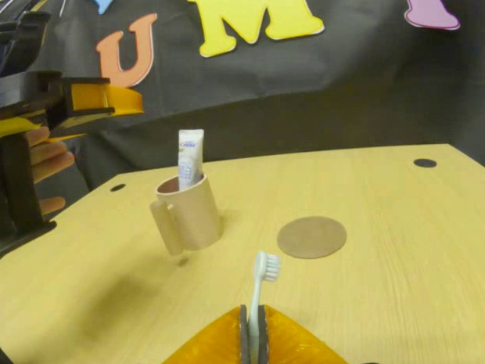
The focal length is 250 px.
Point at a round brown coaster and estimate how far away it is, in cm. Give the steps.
Pixel: (311, 236)
Endpoints: (277, 237), (346, 237)
Apparent size = 346 - 277 = 69 px
Actual size ≈ 8.9 cm
Distance from the camera = focal length · actual size / apparent size = 250 · 8.9 / 69 = 32.2 cm
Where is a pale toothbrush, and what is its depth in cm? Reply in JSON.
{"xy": [263, 276], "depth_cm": 15.4}
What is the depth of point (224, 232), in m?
0.359
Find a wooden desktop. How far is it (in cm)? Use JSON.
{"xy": [418, 276], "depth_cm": 20.6}
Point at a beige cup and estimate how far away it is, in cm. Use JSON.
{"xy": [189, 214], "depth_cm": 29.9}
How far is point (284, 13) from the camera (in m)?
0.493
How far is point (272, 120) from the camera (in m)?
0.669
